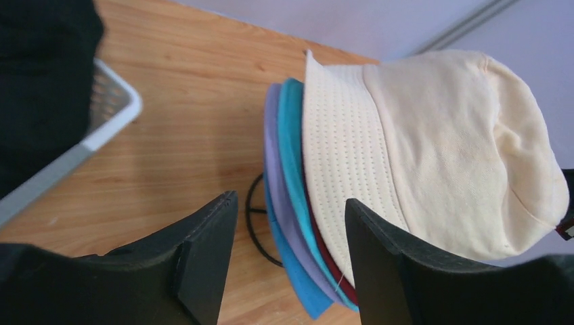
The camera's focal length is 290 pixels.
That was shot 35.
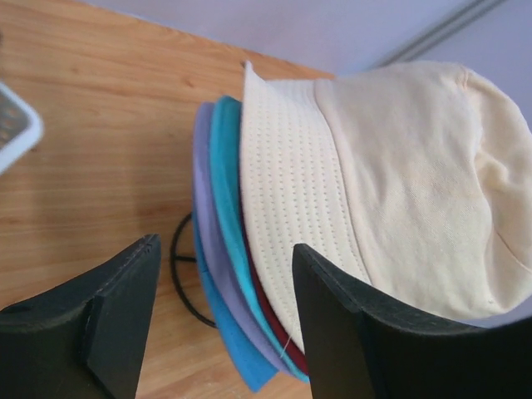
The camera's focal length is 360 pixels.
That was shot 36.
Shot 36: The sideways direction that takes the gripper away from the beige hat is left.
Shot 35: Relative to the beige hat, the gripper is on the left.
